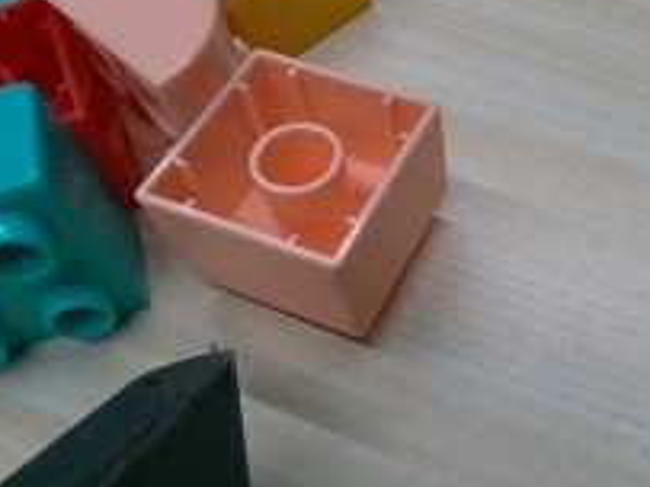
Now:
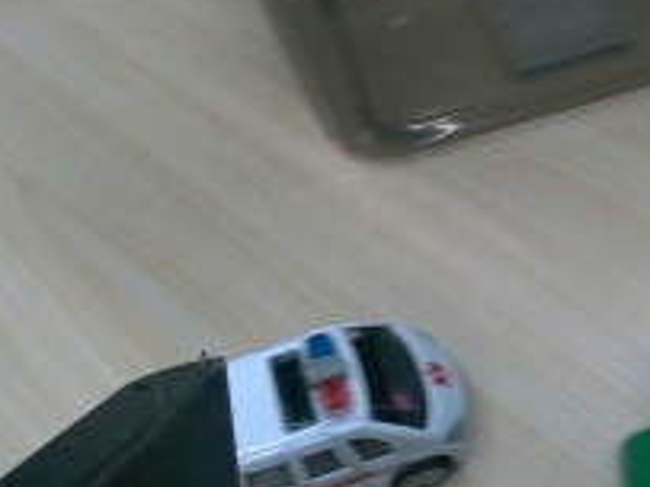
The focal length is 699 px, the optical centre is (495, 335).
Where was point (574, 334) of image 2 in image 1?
out of view
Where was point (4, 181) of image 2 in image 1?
out of view
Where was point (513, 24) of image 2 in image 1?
out of view
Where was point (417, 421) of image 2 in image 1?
out of view
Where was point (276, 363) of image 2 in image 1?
out of view
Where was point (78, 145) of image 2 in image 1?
out of view
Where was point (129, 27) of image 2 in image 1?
out of view
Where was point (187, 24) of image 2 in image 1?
out of view
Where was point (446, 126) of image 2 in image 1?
out of view
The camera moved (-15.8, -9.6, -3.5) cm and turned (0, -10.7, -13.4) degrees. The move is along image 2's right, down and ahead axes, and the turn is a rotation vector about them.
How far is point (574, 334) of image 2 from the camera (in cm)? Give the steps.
Match in image 1: out of view, so can't triangulate
Depth by eye ~ 20.9 cm
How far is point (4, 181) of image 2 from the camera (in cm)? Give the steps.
Match in image 1: out of view, so can't triangulate
Depth by eye ~ 25.3 cm
